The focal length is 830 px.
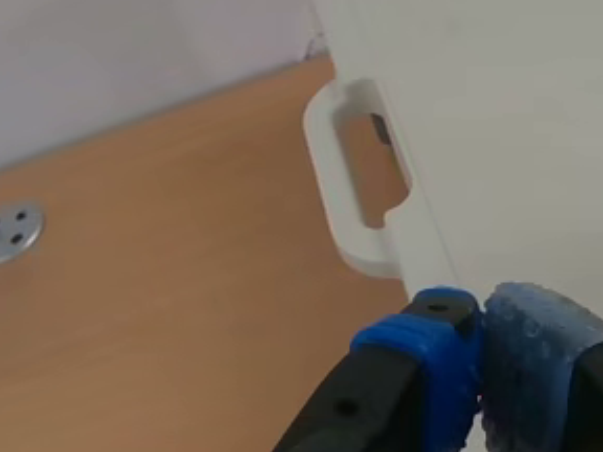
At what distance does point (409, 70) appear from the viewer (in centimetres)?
45.3

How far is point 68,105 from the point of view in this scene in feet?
2.818

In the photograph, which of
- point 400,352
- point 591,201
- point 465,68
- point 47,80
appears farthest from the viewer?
point 47,80

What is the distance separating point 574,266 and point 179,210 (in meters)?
0.479

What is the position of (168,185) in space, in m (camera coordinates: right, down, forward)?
(-0.120, -0.036, 0.789)

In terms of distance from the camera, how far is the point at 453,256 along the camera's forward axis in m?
0.360

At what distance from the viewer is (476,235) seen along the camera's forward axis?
1.195ft

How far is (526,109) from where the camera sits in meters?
0.409

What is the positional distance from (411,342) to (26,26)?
77.1 cm

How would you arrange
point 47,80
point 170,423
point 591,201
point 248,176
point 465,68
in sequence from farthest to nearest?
point 47,80
point 248,176
point 170,423
point 465,68
point 591,201

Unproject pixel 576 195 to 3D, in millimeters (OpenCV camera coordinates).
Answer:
(125, -14, 364)

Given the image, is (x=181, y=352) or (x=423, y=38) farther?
(x=181, y=352)

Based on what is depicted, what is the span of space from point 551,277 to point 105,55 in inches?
23.46

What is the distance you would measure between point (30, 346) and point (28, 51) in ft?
0.921

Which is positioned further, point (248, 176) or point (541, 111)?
point (248, 176)

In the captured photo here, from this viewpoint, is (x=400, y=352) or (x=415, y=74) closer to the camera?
(x=400, y=352)

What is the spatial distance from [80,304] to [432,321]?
656 mm

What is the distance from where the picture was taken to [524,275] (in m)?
0.343

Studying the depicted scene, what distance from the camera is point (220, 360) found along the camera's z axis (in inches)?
25.03

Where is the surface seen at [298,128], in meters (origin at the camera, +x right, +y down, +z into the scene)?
(-0.001, -0.090, 0.785)

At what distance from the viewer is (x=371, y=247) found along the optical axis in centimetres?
39.2

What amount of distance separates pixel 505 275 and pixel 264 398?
0.299 m

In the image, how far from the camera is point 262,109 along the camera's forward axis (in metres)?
0.821
